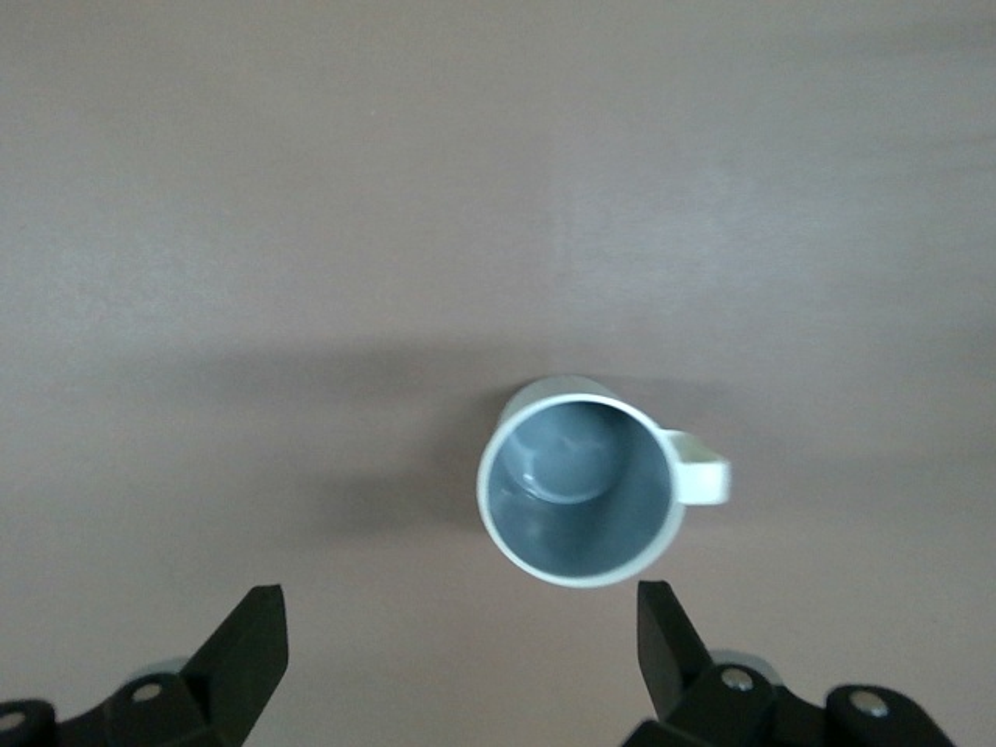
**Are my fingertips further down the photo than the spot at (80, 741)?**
No.

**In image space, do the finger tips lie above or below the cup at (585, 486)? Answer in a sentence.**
In the picture, the finger tips are below the cup at (585, 486).

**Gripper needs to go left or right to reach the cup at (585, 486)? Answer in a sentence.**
To bring the tool in line with the cup at (585, 486), nudge it right.

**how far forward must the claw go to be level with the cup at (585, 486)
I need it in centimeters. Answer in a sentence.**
Moving straight along its axis, the tool tip reaches the level of the cup at (585, 486) after 16.2 centimetres.

